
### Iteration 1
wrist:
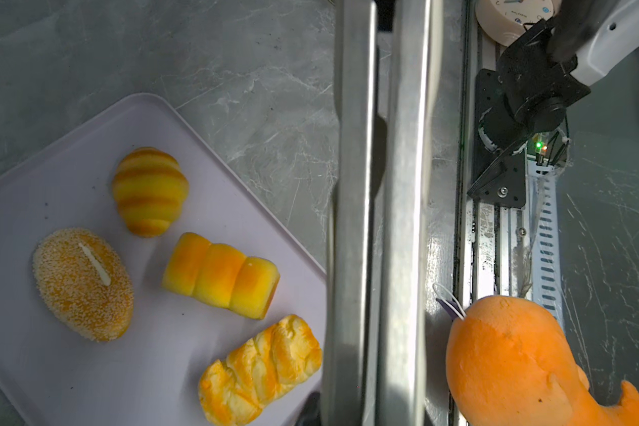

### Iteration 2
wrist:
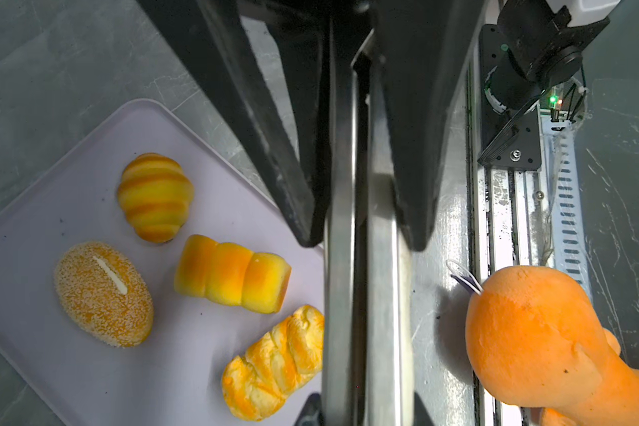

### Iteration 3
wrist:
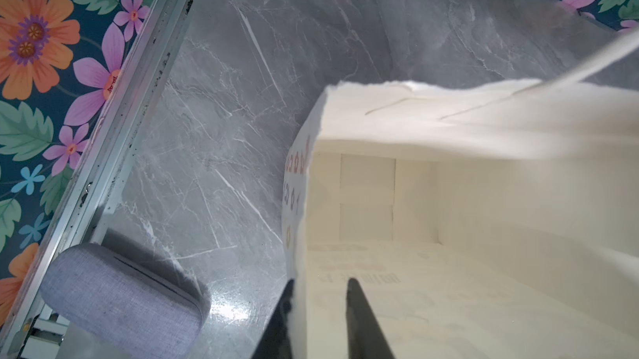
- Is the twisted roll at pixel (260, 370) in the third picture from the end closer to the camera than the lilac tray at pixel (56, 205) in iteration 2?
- Yes.
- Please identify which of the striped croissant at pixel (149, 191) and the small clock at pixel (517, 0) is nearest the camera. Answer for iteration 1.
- The striped croissant.
